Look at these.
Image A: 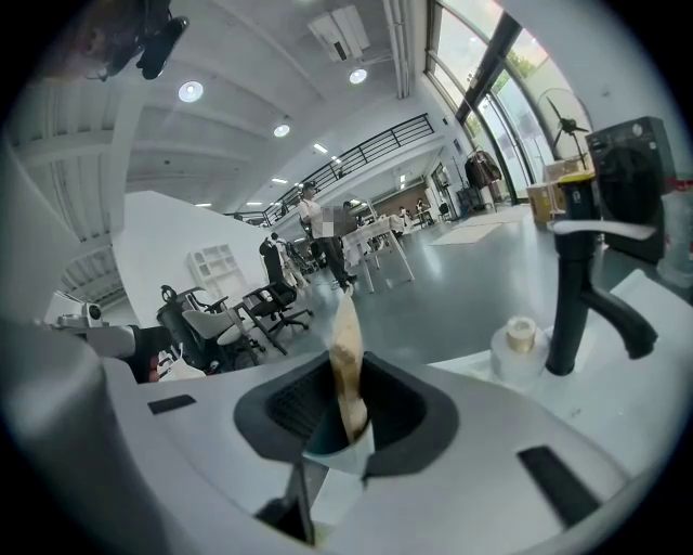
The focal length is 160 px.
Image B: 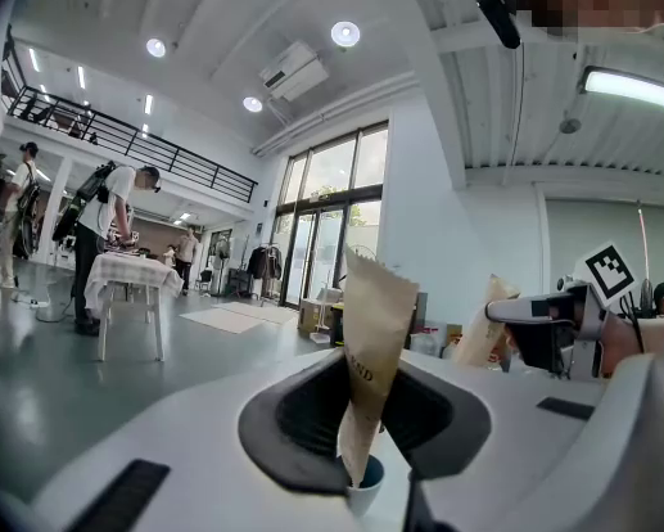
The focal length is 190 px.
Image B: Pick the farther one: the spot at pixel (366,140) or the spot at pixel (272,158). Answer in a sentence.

Between the spot at pixel (366,140) and the spot at pixel (272,158), the more distant from the lens is the spot at pixel (272,158).

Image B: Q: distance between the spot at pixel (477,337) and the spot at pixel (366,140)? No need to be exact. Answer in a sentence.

A string stretched from the spot at pixel (477,337) to the spot at pixel (366,140) would measure 4.5 metres.

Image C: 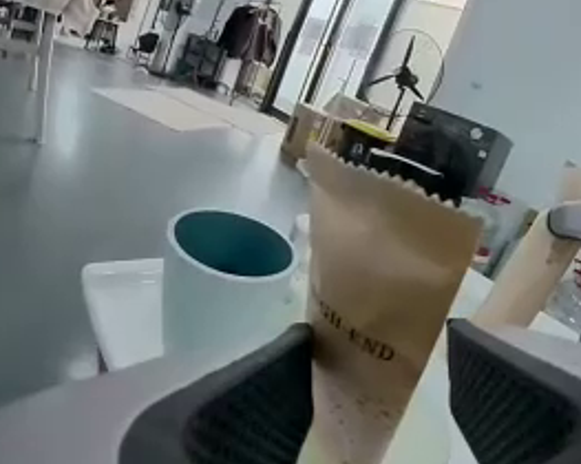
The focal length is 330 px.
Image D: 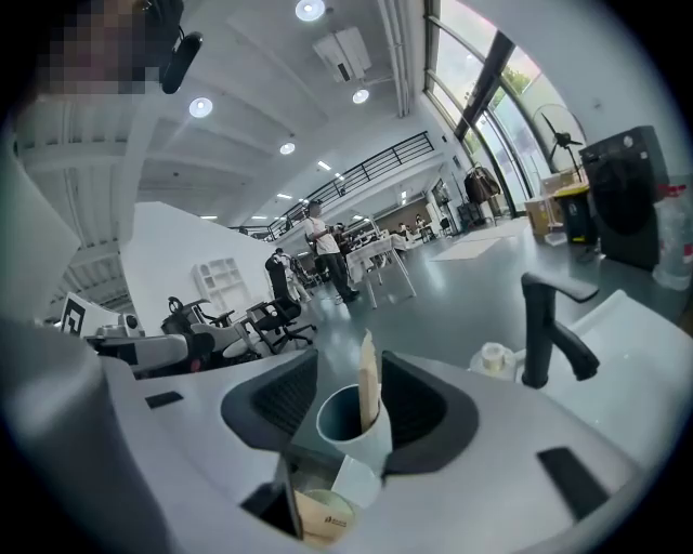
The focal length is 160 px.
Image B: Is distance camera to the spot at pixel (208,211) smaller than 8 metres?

Yes

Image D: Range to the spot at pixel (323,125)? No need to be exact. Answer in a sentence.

Relative to the camera, the spot at pixel (323,125) sits at a depth of 4.5 metres.

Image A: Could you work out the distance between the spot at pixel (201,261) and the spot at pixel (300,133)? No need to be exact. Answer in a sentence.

The Euclidean distance from the spot at pixel (201,261) to the spot at pixel (300,133) measures 5.3 metres.

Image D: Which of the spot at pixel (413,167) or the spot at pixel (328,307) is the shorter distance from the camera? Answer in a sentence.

The spot at pixel (413,167) and the spot at pixel (328,307) differ in depth, and the closer of them is the spot at pixel (328,307).

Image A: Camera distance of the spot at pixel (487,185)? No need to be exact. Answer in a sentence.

From where the picture was taken, the spot at pixel (487,185) is about 2.6 metres away.

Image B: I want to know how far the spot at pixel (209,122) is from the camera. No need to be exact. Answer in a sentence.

Looking through the camera, the spot at pixel (209,122) is about 4.2 metres away.

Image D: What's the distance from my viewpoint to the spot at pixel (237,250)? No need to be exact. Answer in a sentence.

The range from the camera to the spot at pixel (237,250) is 3.6 metres.

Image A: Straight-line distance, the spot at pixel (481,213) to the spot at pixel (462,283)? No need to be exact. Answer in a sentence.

Measured point to point, the spot at pixel (481,213) and the spot at pixel (462,283) are 3.2 metres apart.

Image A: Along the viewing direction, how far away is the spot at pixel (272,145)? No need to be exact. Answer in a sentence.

The spot at pixel (272,145) lies at roughly 4.8 metres from the camera.

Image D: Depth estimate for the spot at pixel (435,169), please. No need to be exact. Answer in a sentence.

The picture puts the spot at pixel (435,169) at a depth of 4.6 metres.

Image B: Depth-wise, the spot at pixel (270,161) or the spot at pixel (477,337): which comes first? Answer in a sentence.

Of the spot at pixel (477,337) and the spot at pixel (270,161), the one nearer the lens is the spot at pixel (477,337).

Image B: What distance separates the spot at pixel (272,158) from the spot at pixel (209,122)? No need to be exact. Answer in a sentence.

The Euclidean distance from the spot at pixel (272,158) to the spot at pixel (209,122) measures 2.1 metres.

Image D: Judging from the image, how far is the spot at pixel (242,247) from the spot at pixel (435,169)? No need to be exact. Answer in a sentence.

The direct distance between the spot at pixel (242,247) and the spot at pixel (435,169) works out to 6.4 metres.

